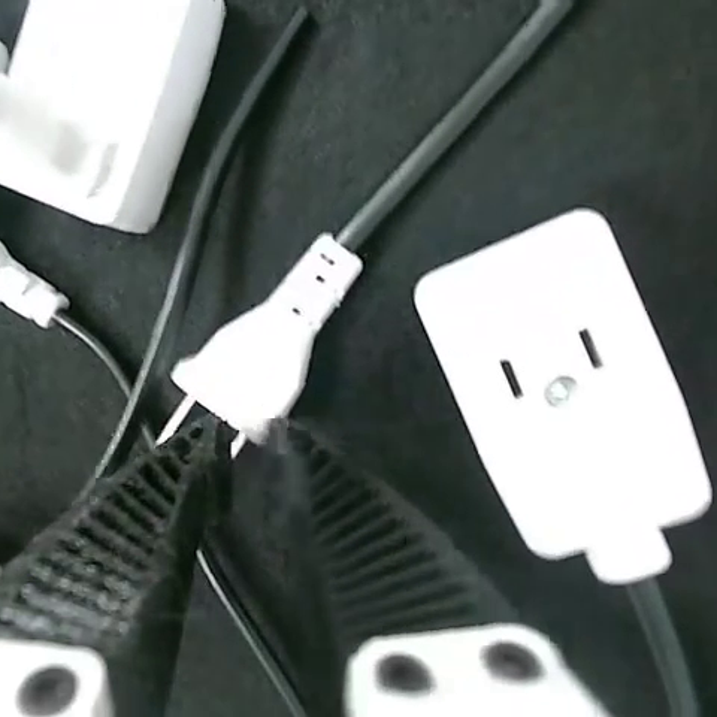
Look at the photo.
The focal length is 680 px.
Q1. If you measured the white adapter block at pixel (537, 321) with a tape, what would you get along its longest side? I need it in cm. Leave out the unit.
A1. 5.6

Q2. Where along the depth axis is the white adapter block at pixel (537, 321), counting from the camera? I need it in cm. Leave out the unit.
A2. 10.2

